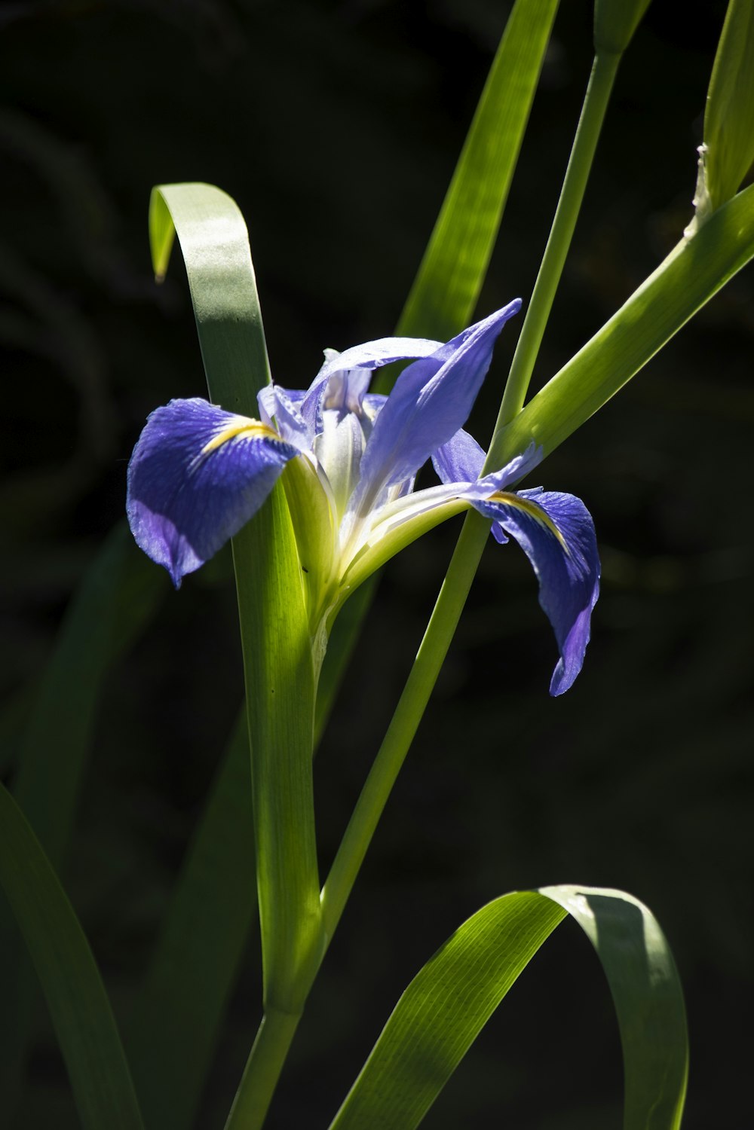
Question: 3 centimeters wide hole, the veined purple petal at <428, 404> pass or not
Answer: yep

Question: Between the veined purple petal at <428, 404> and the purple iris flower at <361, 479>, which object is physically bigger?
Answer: the purple iris flower

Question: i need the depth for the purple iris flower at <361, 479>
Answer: about 31.2 centimeters

